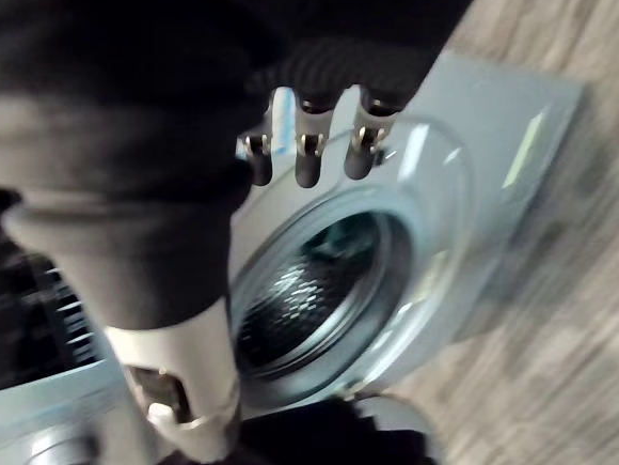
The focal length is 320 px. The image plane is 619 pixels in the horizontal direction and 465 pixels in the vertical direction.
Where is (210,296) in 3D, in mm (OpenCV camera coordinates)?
(-21, 13, 67)

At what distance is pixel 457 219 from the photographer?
45.9 centimetres

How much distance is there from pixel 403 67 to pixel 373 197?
0.262 m

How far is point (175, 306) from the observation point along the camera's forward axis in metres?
0.062

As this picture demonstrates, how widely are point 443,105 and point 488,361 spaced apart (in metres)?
0.664

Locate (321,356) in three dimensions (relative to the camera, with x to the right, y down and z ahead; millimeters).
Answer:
(21, 214, 556)

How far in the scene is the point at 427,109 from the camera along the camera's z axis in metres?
0.324

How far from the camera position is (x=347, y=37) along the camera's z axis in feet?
0.216

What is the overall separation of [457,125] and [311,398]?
438 mm

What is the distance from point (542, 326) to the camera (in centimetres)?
63.9

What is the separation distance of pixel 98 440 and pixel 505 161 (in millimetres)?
557

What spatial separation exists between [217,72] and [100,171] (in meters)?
0.022

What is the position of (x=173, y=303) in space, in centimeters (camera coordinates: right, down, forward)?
(-2.6, 1.4, 6.2)

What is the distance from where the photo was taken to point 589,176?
527mm

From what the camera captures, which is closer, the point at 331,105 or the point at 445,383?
the point at 331,105

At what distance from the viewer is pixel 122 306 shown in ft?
0.193

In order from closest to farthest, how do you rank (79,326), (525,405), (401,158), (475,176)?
(79,326) < (401,158) < (475,176) < (525,405)

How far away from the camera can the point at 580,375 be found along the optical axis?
0.602 metres

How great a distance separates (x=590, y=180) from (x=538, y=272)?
18.7 centimetres

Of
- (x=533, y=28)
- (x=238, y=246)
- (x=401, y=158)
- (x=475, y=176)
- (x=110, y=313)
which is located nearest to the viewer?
(x=110, y=313)

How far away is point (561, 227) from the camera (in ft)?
1.885

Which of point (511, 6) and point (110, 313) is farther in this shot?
point (511, 6)

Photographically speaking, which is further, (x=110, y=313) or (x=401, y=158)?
(x=401, y=158)
